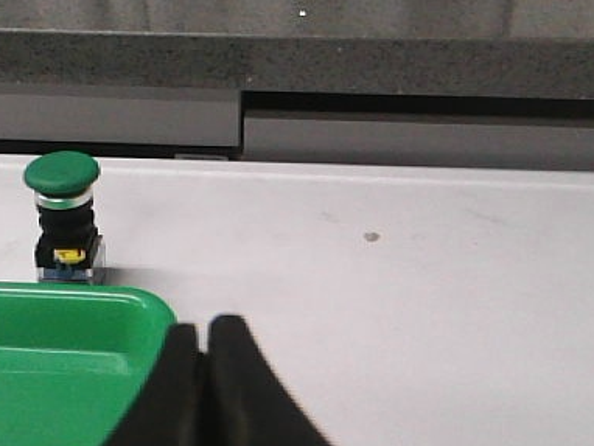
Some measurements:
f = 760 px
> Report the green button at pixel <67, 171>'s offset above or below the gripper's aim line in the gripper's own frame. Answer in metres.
down: 0.066
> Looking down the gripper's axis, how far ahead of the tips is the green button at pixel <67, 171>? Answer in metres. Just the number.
0.263
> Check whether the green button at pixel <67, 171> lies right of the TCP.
No.
